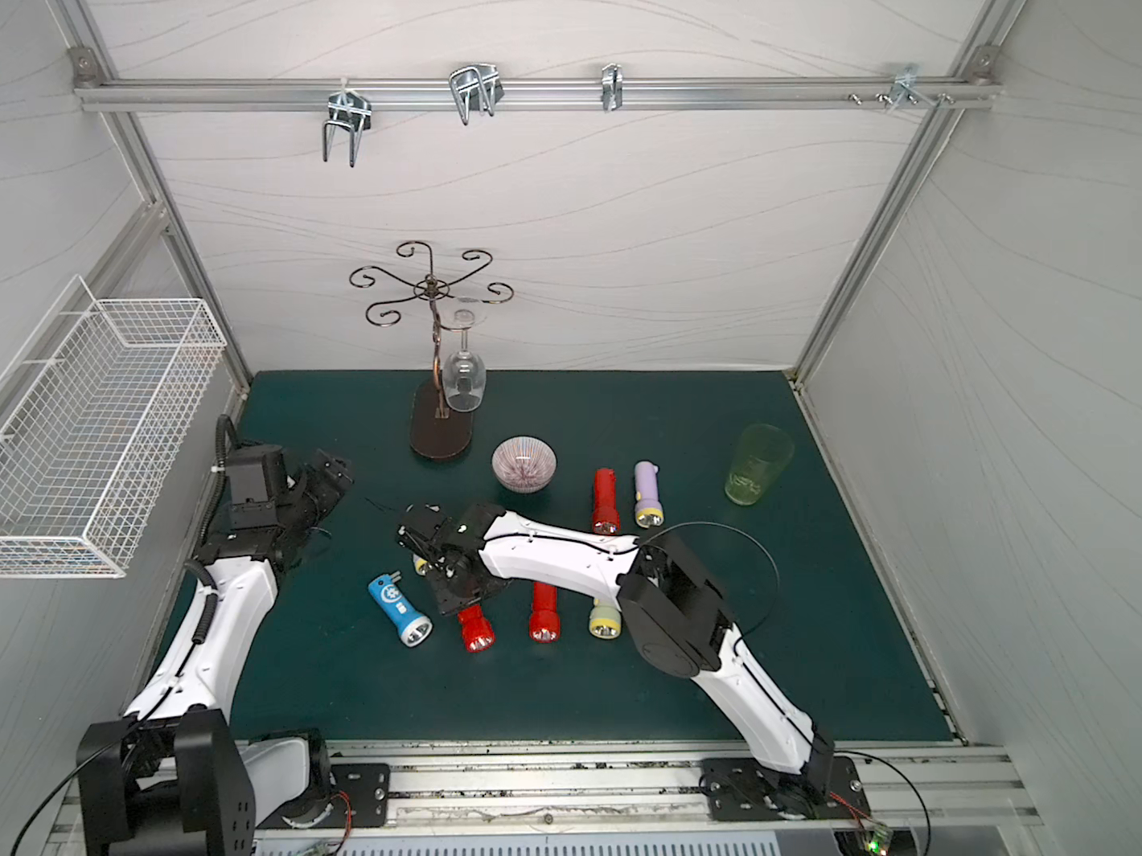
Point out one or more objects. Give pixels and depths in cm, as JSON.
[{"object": "blue flashlight", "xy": [412, 628], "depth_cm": 85.4}, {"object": "green translucent cup", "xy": [765, 447], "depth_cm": 98.4}, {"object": "aluminium base rail", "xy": [917, 793], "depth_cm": 68.1}, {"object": "clear wine glass", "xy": [462, 371], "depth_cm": 90.8}, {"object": "dark metal cup stand", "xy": [437, 292], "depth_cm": 92.1}]
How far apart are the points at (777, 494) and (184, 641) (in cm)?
94.0
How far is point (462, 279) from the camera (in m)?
0.940
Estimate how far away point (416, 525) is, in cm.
74.6
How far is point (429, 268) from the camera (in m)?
0.964
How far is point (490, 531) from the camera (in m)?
0.673
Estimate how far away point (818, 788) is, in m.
0.645
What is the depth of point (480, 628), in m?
0.863
